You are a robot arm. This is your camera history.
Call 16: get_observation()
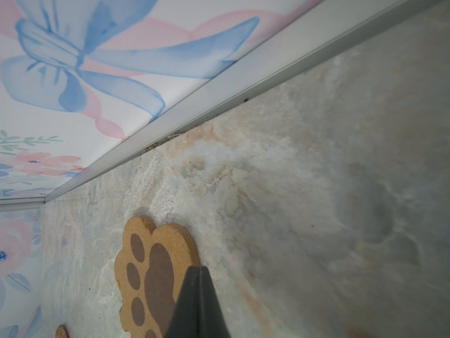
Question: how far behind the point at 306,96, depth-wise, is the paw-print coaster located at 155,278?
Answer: Measured from the camera, the paw-print coaster located at 155,278 sits behind the point at 306,96 by 2.0 inches.

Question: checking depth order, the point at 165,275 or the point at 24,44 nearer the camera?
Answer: Looking at the point at 165,275 and the point at 24,44, the camera sits closer to the point at 24,44.

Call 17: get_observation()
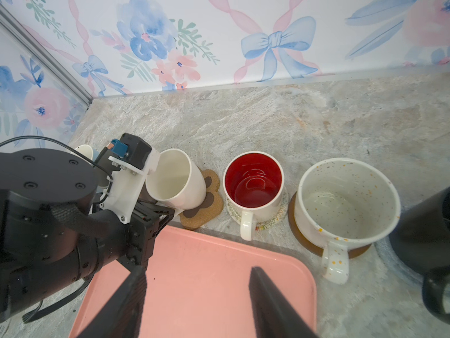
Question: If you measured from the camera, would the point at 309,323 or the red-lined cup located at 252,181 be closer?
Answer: Between the point at 309,323 and the red-lined cup located at 252,181, the one more in the foreground is the point at 309,323.

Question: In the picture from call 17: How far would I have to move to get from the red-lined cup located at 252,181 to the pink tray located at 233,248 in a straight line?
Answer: The pink tray located at 233,248 lies at a distance from the red-lined cup located at 252,181 of about 4.4 inches.

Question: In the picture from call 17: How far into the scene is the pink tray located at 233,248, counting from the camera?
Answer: Measured from the camera, the pink tray located at 233,248 is 12.7 inches away.

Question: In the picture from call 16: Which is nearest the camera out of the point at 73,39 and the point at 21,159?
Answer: From the camera's viewpoint, the closer of the point at 73,39 and the point at 21,159 is the point at 73,39.

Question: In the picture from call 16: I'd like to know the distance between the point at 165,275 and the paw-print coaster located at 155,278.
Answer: The distance separating the point at 165,275 and the paw-print coaster located at 155,278 is roughly 0.6 inches.

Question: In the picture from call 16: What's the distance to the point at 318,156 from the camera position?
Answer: Looking through the camera, the point at 318,156 is about 3.4 inches away.

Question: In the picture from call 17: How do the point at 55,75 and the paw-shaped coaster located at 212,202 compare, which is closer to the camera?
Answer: Depth-wise, of the point at 55,75 and the paw-shaped coaster located at 212,202, the nearer is the paw-shaped coaster located at 212,202.

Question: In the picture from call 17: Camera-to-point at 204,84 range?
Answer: Along the camera's viewing axis, the point at 204,84 is 21.2 inches out.

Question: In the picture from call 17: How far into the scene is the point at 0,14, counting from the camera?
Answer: The camera is separated from the point at 0,14 by 16.8 inches.

